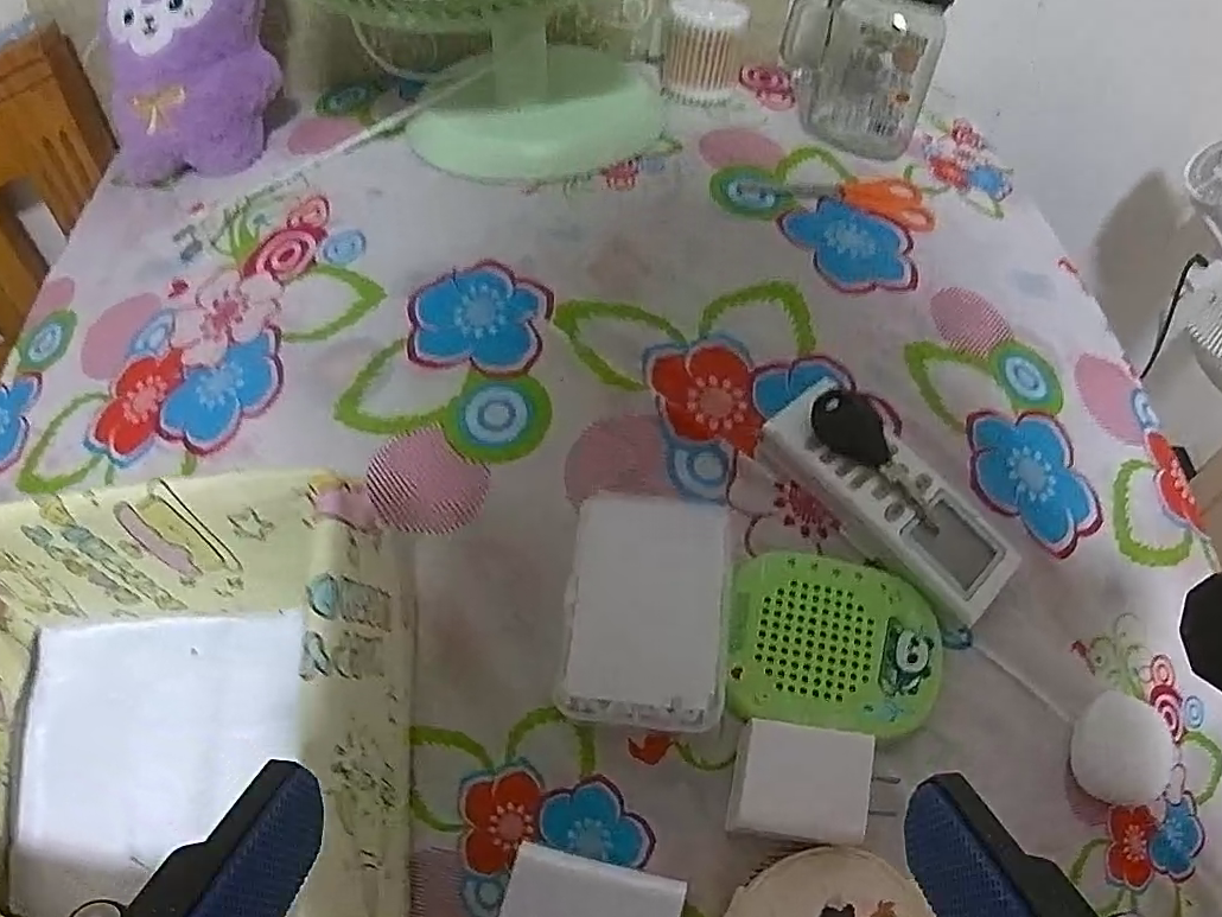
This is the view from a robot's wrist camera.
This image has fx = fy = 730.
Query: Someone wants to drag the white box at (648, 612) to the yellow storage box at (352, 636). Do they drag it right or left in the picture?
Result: Left
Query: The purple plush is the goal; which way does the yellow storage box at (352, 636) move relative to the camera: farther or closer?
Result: Farther
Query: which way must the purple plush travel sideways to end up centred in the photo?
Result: Right
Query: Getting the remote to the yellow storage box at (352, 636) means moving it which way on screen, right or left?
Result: Left
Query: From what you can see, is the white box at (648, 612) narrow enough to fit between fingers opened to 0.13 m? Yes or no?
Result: Yes
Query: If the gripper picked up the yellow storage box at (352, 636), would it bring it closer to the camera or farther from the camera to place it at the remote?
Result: Farther
